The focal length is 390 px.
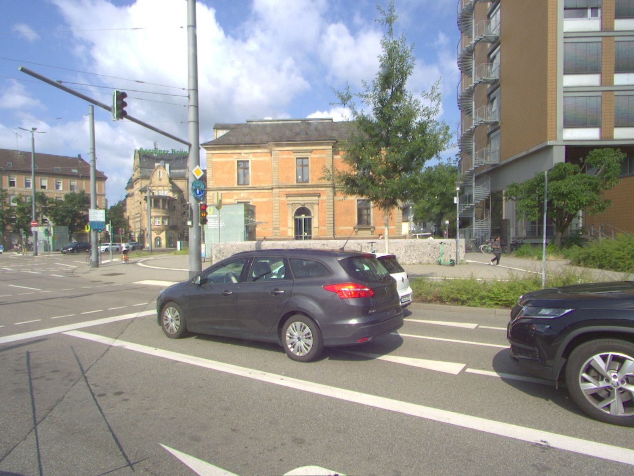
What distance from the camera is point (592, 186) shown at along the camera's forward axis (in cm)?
2367

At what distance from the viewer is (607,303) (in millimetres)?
3390

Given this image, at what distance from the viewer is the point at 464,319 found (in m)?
8.39

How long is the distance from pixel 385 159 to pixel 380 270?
5658 millimetres

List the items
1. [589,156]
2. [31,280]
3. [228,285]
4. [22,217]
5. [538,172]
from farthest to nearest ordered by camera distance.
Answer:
[22,217]
[589,156]
[538,172]
[31,280]
[228,285]

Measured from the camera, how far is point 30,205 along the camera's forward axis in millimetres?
71017

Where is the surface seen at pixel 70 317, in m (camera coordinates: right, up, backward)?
(-5.36, -1.67, -8.41)

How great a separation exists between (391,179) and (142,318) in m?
7.30

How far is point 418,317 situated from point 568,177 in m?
22.0

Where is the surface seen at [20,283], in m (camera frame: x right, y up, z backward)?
(-12.47, -1.85, -16.25)

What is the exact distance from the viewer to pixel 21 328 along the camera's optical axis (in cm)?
733

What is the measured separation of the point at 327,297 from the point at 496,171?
1426 inches

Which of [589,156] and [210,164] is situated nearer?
[589,156]

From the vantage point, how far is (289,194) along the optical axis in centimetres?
3891

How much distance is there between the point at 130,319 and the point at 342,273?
17.8 feet

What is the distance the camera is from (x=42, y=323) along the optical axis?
25.5ft

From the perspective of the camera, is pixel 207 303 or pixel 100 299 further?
pixel 100 299

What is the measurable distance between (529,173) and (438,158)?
76.3 ft

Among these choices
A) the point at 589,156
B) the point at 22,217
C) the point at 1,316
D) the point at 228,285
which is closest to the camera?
the point at 228,285

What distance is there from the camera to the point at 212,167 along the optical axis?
40265mm

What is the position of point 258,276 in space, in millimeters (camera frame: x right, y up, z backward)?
(-940, -591, -6223)

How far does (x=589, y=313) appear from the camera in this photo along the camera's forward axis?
3.45 metres

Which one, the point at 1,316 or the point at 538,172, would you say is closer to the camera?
the point at 1,316
